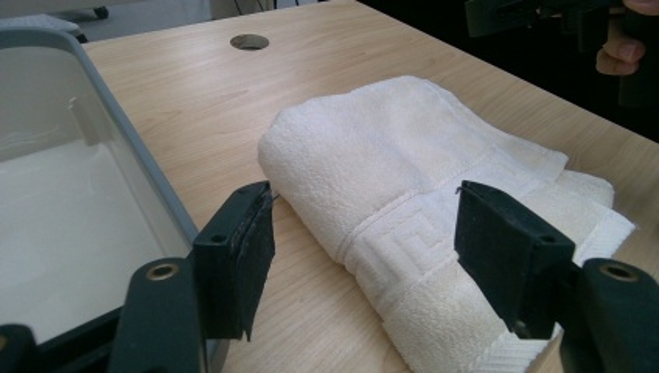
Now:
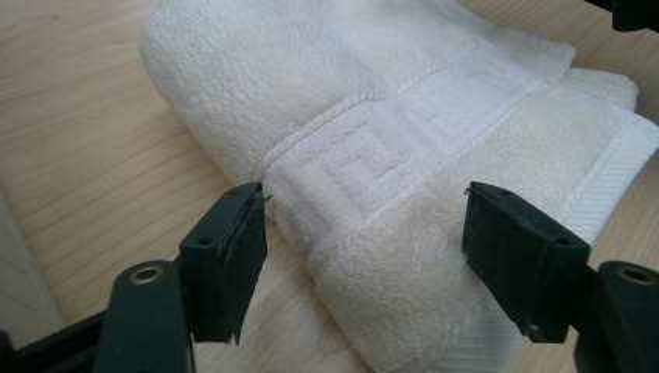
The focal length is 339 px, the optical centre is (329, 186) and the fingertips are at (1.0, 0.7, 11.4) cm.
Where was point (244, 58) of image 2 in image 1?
[339, 162]
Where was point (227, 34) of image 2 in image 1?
[326, 146]
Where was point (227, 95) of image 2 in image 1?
[327, 186]
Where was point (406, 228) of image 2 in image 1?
[451, 281]
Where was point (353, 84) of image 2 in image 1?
[410, 182]
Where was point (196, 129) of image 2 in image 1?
[299, 207]
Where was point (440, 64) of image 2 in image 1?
[467, 166]
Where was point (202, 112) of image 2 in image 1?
[307, 196]
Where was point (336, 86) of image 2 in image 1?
[399, 184]
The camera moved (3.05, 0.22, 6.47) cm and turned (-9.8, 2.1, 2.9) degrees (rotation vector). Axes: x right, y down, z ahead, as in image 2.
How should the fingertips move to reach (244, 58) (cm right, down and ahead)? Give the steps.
Same point in image 1: (339, 162)
Lens distortion: small
With the camera's turn undone = (339, 162) rotated by (9.8, -2.1, -2.9) degrees = (324, 102)
Parallax in x = 324 - 244 = 80 px
Pixels from centre = 324 - 329 = -5 px
Depth = (focal length * move right - pixels from centre * move ahead) / parallax = (339 * 3.05 - (-5) * 6.47) / 80 = (1033.95 - (-32.35)) / 80 = 1066.3 / 80 = 13.3 cm
Right of the camera = (x - centre x) * depth / focal length = (244 - 329) * 13.3 / 339 = -3.3 cm
Down from the camera = (y - centre y) * depth / focal length = (58 - 186) * 13.3 / 339 = -5.0 cm
From the fingertips = (right, down, depth) - fingertips = (-3.3, -5.0, 13.3) - (1.0, 0.7, 11.4) = (-4.3, -5.7, 1.9) cm
Between the fingers? no
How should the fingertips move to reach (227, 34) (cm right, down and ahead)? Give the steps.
Same point in image 1: (326, 146)
Lens distortion: small
With the camera's turn undone = (326, 146) rotated by (9.8, -2.1, -2.9) degrees = (310, 86)
Parallax in x = 310 - 227 = 83 px
Pixels from centre = 310 - 329 = -19 px
Depth = (focal length * move right - pixels from centre * move ahead) / parallax = (339 * 3.05 - (-19) * 6.47) / 83 = (1033.95 - (-122.93)) / 83 = 1156.88 / 83 = 13.9 cm
Right of the camera = (x - centre x) * depth / focal length = (227 - 329) * 13.9 / 339 = -4.2 cm
Down from the camera = (y - centre y) * depth / focal length = (34 - 186) * 13.9 / 339 = -6.2 cm
From the fingertips = (right, down, depth) - fingertips = (-4.2, -6.2, 13.9) - (1.0, 0.7, 11.4) = (-5.2, -6.9, 2.5) cm
Between the fingers? no
